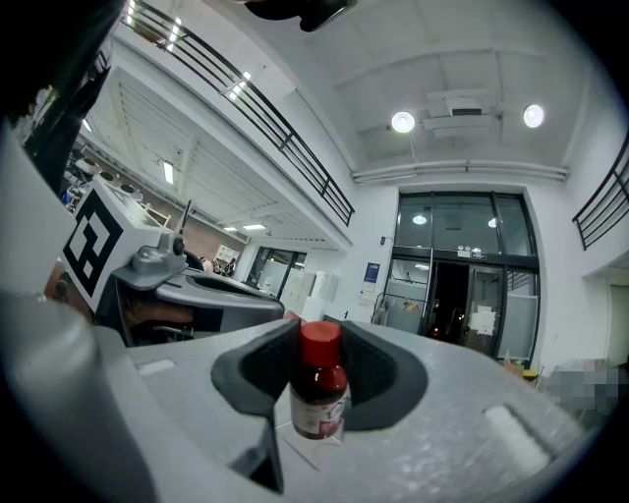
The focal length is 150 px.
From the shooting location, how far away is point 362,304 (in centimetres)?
328.5

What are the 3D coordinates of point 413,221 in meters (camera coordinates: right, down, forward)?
(2.621, -0.734, 3.703)

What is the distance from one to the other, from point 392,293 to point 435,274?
1.117 meters

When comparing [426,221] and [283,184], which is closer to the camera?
[283,184]

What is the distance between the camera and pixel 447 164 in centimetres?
284.0

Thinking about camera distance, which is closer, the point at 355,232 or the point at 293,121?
the point at 293,121

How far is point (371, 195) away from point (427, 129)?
2460 mm

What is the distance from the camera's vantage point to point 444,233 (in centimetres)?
310.1

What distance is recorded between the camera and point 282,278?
5257 mm

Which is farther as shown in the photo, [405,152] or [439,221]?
[405,152]

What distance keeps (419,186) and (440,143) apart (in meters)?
1.551

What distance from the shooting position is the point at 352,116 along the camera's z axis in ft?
11.611

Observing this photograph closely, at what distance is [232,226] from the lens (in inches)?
212.34

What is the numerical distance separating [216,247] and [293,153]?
5.894 metres

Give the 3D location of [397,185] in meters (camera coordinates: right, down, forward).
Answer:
(2.388, -1.913, 4.024)

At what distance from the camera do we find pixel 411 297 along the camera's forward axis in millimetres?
3010

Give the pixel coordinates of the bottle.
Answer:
(319, 393)

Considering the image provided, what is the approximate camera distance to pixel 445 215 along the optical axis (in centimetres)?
322.1
